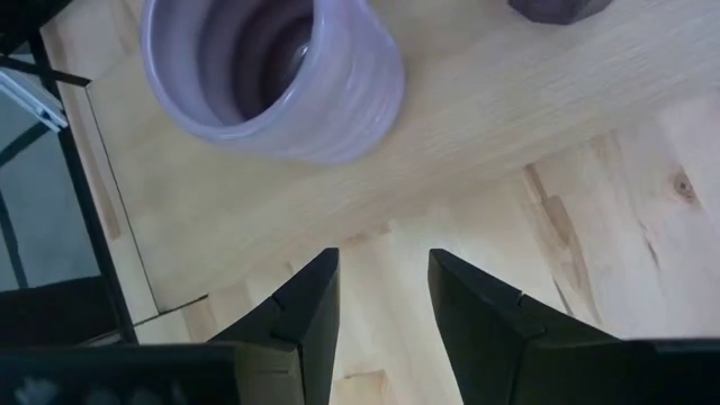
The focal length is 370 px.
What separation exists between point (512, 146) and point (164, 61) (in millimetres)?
167

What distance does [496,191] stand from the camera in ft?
0.785

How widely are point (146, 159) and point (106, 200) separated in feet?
0.386

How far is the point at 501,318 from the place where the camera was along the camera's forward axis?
2.64 inches

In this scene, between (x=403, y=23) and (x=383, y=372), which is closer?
(x=403, y=23)

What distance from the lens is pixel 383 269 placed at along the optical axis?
10.49 inches

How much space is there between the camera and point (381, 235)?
266 millimetres

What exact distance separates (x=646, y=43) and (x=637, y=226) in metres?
0.103

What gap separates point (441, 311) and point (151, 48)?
14.0 cm

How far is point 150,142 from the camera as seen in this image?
0.274 meters

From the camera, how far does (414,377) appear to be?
0.857 feet

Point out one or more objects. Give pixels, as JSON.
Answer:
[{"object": "mug", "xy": [271, 72]}]

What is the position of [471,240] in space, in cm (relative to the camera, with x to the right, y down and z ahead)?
(7.6, 2.6, 24.5)

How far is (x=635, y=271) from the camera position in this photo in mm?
215

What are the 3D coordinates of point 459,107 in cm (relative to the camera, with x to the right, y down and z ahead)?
(5.5, -5.2, 20.0)

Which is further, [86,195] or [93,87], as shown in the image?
[86,195]

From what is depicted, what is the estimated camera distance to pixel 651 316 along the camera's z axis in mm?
213

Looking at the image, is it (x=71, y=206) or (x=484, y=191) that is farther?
(x=71, y=206)
